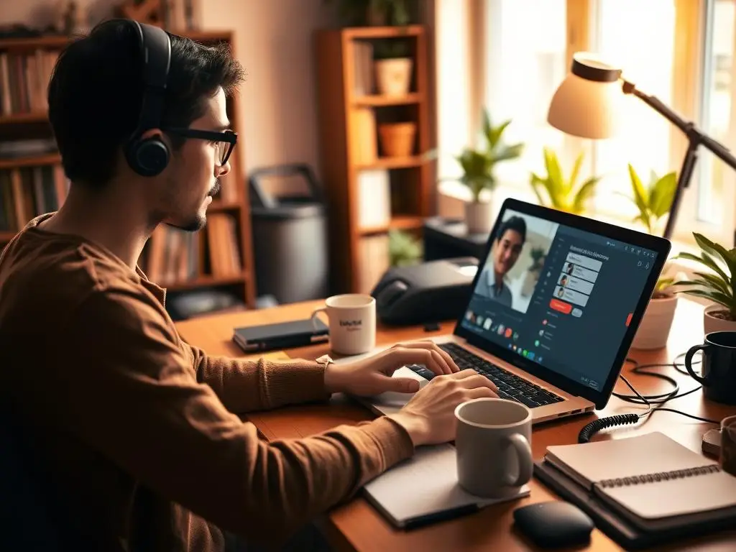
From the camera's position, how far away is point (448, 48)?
3.63 metres

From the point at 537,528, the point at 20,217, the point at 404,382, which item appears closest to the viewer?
the point at 537,528

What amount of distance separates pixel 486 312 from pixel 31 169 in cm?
235

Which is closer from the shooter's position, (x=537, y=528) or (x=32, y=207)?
(x=537, y=528)

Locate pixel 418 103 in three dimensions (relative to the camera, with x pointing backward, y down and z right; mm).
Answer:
(-3701, -718, 211)

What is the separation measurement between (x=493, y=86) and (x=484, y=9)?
0.31m

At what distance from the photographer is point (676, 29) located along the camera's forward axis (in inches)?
100

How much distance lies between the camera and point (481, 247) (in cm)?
289

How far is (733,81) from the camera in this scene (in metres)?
2.38

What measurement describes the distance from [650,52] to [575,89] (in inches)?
48.7

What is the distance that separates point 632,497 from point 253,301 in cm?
278

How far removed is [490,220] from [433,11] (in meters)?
1.05

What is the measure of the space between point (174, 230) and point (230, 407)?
7.19ft

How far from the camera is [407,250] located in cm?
357

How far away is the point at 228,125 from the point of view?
1242mm

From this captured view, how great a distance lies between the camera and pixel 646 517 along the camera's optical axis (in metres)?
0.97

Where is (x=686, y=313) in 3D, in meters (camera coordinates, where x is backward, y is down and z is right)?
(-1.83, 0.08, 0.66)

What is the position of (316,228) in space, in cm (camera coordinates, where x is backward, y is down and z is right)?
(-365, -19, -21)

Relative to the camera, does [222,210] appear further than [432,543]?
Yes

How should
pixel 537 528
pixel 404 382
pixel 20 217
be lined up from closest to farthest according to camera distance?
pixel 537 528, pixel 404 382, pixel 20 217

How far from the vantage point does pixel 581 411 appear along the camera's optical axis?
1.31m

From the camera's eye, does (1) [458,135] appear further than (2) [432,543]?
Yes

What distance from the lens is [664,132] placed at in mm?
2740
